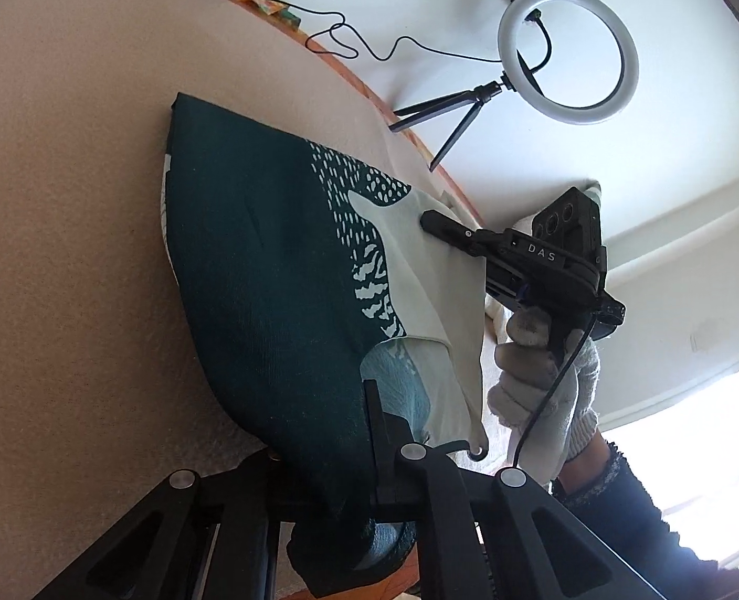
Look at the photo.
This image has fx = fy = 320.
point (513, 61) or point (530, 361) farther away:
Point (513, 61).
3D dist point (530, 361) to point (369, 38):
515 mm.
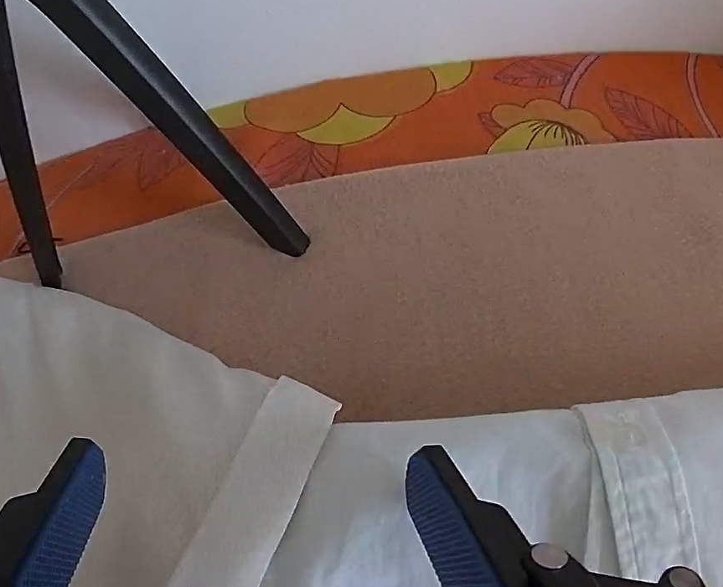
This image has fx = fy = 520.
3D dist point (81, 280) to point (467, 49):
239 mm.
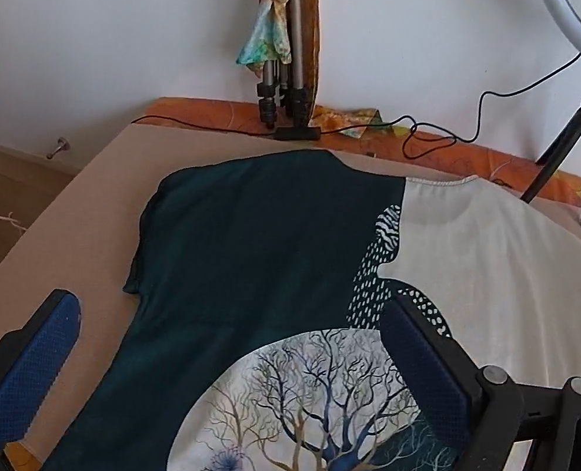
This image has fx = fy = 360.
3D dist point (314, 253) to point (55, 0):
726 mm.
